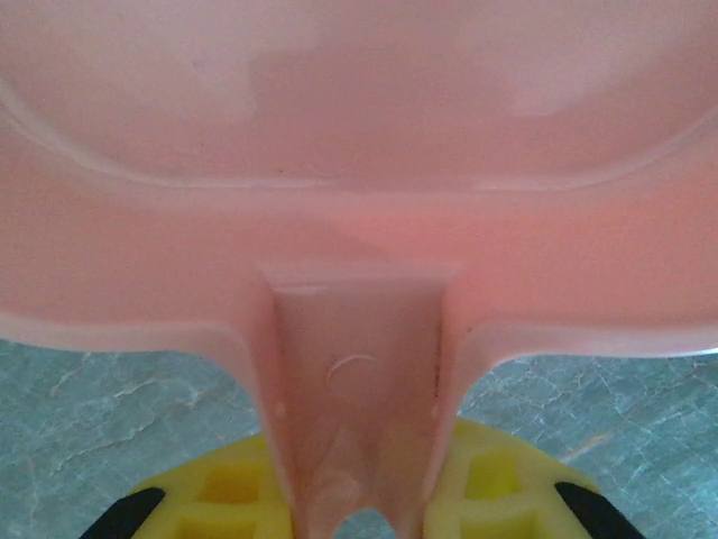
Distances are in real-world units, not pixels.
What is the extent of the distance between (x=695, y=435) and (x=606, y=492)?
0.05 m

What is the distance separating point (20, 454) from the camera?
23.2 centimetres

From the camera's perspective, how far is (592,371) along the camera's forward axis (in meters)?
0.20

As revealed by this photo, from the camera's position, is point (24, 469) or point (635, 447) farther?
point (24, 469)

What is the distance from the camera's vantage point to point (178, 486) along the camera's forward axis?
6.3 cm

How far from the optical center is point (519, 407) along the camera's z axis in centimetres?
20.4

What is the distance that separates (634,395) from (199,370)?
0.659 feet

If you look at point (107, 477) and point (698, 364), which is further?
point (107, 477)

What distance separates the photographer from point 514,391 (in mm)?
202

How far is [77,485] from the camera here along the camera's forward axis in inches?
9.34

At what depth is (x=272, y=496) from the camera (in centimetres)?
6.3

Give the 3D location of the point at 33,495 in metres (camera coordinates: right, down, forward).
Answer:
(-0.177, 0.124, 0.241)

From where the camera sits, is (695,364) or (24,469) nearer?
(695,364)

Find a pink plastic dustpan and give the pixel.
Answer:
(359, 168)

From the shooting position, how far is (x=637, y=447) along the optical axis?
0.684 ft

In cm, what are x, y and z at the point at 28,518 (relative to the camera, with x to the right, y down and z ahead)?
(-18.4, 14.0, 24.8)

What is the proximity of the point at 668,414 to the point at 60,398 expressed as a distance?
11.46 inches

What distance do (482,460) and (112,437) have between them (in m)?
0.22
